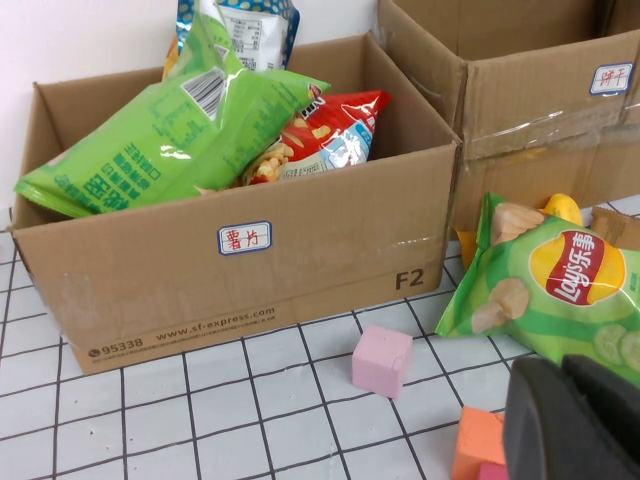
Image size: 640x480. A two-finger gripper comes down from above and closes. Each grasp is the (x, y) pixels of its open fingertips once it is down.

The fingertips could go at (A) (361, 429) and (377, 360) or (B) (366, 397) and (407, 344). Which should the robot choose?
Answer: B

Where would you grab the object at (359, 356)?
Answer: [[329, 363], [435, 376]]

